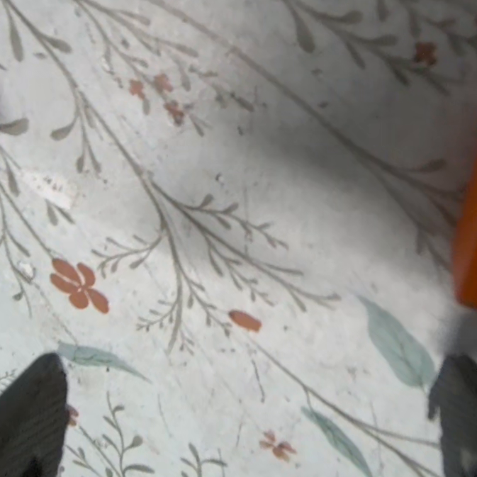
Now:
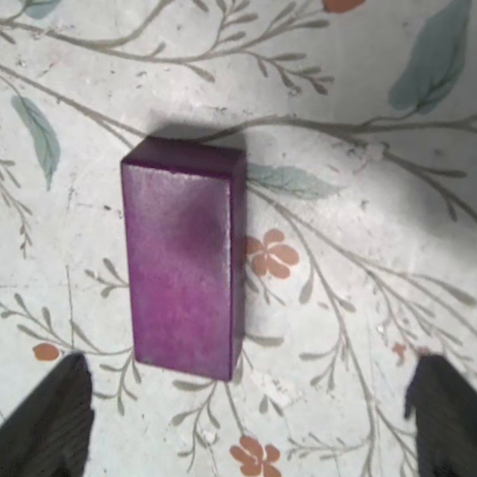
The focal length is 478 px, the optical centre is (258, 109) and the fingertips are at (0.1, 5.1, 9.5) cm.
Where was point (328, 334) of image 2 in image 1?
[62, 94]
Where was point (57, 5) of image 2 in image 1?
out of view
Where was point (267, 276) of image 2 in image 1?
out of view
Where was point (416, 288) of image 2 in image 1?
out of view
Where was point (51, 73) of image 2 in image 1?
out of view
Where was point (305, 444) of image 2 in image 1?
[109, 252]
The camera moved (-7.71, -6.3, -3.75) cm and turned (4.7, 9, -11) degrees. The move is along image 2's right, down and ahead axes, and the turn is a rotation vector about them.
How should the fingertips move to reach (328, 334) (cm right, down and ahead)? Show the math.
In image 1: (62, 94)
Lens distortion: small
Without the rotation = (62, 94) rotated by (-4.7, -9, 11) degrees = (-28, 86)
Shift in x = -28 - 328 = -356 px
Pixels from centre = -28 - 258 = -286 px
Depth = (focal length · move right - pixels from centre · move ahead) / shift = (478 · (-7.71) - (-286) · (-3.75)) / (-356) = (-3685.38 - 1072.5) / (-356) = -4757.88 / (-356) = 13.4 cm
Right of the camera ≈ 2.0 cm
Down from the camera ≈ 5.9 cm
Offset = (right, down, depth) - fingertips = (2.0, 5.9, 13.4) - (0.1, 5.1, 9.5) = (1.9, 0.8, 3.9) cm
Between the fingers? no
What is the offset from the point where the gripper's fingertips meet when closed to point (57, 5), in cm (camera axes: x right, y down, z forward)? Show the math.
In image 1: out of view, so can't triangulate
Depth ≈ 12.2 cm
Right of the camera ≈ -5.1 cm
Down from the camera ≈ -2.5 cm
Offset = (right, down, depth) - fingertips = (-5.1, -2.5, 12.2) - (0.1, 5.1, 9.5) = (-5.2, -7.6, 2.7) cm
Between the fingers? no
